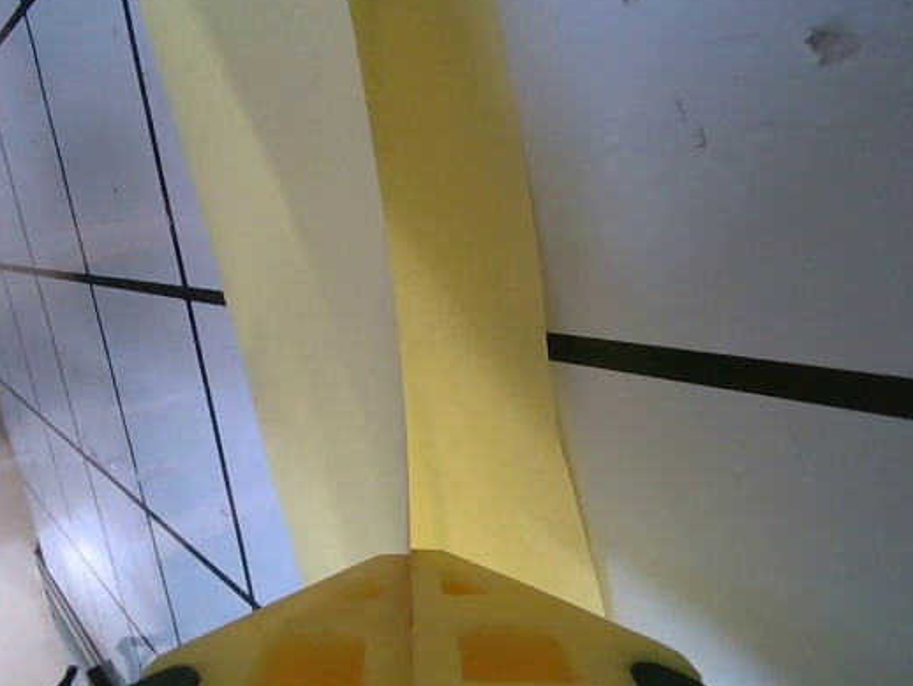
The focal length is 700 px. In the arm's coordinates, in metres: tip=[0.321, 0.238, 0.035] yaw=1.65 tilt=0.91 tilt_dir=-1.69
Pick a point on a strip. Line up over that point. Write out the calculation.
Strip: pixel (883, 395)
Where the gripper would land: (522, 529)
Error right in the image ≈ 0.042 m
Error up in the image ≈ 0.035 m
Image right, in the arm's axes = (cos(yaw), sin(yaw)) = (cos(1.65), sin(1.65)) = (-0.079, 0.997)
Image up, in the arm's axes = (-sin(yaw), cos(yaw)) = (-0.997, -0.079)
Move = error right × image right + error up × image up = 0.042 × (-0.079, 0.997) + 0.035 × (-0.997, -0.079) = (-0.038, 0.039) m
Target = tip + move = (0.321, 0.238) + (-0.038, 0.039) = (0.283, 0.277) m
Distance to move = √((-0.038)² + 0.039²) = 0.054 m
Already lined up (within 0.02 m)? 0.054 ≥ 0.02, so no
